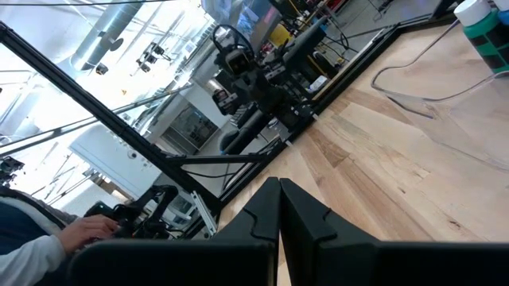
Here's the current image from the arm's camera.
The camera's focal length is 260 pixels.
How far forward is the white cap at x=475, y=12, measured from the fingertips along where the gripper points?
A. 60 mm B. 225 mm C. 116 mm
B.
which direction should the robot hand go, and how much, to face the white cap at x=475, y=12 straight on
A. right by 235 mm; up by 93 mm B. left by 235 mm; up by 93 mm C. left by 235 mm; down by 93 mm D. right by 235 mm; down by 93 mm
A.
